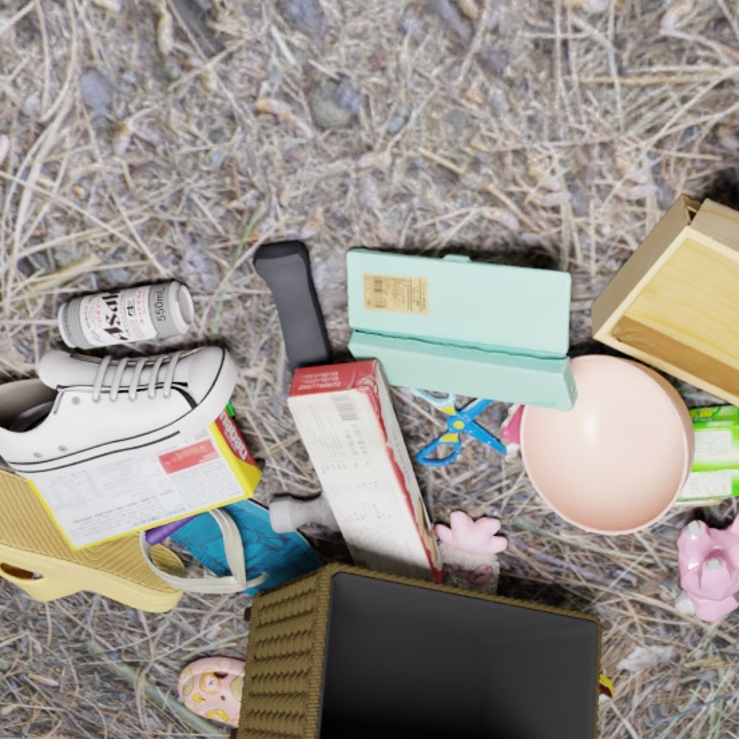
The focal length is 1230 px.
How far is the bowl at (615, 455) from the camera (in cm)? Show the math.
Edge pixels: (605, 355), (605, 535)
Actual size ~ 15.2 cm
Size in pixels = 535 - 355 = 180 px
Distance = focal length * actual size / size in pixels = 1230 * 15.2 / 180 = 103.9 cm
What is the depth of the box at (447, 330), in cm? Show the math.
Edge pixels: (347, 309), (569, 341)
Actual size ~ 18.0 cm
Size in pixels = sqrt((569 - 347)**2 + (341 - 309)**2) = 224 px
Distance = focal length * actual size / size in pixels = 1230 * 18.0 / 224 = 98.8 cm
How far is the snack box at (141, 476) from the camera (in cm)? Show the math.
Edge pixels: (48, 511), (248, 447)
Actual size ~ 19.2 cm
Size in pixels = sqrt((248 - 48)**2 + (511 - 447)**2) = 210 px
Distance = focal length * actual size / size in pixels = 1230 * 19.2 / 210 = 112.5 cm
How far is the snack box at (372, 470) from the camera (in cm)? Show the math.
Edge pixels: (332, 363), (398, 573)
Actual size ~ 19.8 cm
Size in pixels = sqrt((398 - 332)**2 + (573 - 363)**2) = 220 px
Distance = focal length * actual size / size in pixels = 1230 * 19.8 / 220 = 110.7 cm
